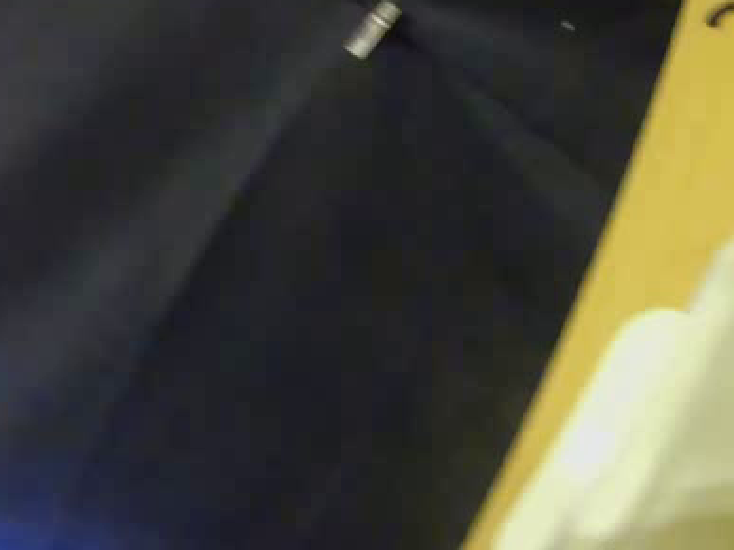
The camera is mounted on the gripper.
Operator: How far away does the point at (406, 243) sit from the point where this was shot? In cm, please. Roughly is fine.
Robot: 89 cm.
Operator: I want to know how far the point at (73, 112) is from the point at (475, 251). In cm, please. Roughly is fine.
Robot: 64 cm
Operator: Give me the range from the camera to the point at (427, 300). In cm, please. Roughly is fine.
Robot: About 90 cm.
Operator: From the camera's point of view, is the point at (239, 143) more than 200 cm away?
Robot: no
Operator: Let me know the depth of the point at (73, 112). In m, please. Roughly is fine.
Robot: 0.81 m from the camera.
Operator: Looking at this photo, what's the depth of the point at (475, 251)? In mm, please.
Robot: Approximately 911 mm.
